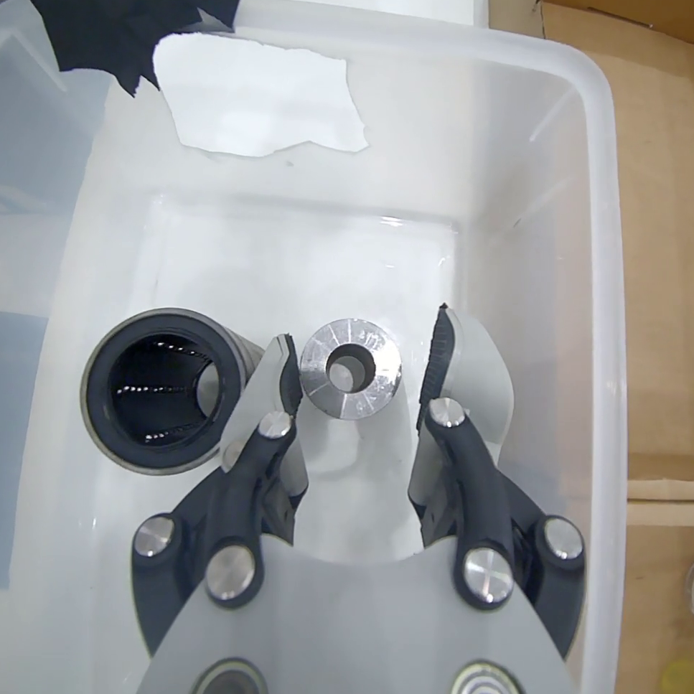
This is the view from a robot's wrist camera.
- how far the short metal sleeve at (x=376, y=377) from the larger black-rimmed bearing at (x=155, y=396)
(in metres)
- 0.082 meters
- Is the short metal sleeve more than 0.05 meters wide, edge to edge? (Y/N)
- N
